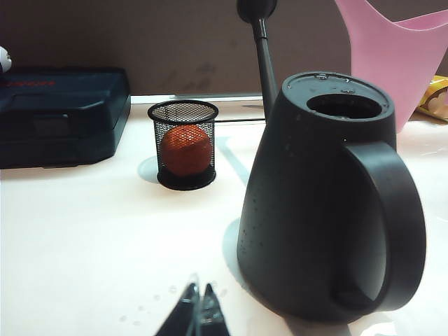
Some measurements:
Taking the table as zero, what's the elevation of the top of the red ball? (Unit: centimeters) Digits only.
8.2
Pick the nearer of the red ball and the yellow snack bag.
red ball
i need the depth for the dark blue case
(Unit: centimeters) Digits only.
42.9
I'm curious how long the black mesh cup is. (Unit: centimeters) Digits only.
12.2
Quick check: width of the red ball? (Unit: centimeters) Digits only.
6.4
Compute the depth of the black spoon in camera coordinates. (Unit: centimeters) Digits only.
39.9
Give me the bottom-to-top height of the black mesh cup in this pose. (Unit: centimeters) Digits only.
9.4
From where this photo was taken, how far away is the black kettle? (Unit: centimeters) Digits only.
21.4
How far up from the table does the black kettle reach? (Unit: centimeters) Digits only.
17.0
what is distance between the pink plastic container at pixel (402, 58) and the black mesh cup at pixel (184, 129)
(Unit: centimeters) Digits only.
37.8
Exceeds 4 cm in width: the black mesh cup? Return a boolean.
true
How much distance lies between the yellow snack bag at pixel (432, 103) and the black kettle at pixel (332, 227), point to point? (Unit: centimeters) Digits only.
60.2
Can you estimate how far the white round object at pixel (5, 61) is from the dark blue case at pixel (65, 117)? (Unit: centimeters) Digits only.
21.2
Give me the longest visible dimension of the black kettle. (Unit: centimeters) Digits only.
19.3
